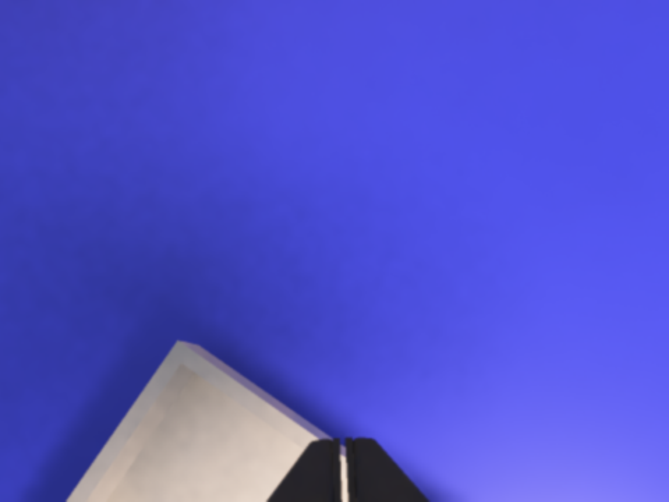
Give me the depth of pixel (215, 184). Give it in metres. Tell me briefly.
I'd estimate 0.248 metres.

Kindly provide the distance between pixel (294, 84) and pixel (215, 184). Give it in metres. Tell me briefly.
It comes to 0.048 metres.

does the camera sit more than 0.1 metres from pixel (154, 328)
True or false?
True.

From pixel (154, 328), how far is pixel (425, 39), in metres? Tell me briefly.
It comes to 0.145 metres.

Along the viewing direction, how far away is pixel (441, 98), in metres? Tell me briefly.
About 0.248 metres.

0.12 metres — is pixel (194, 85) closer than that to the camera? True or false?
False.

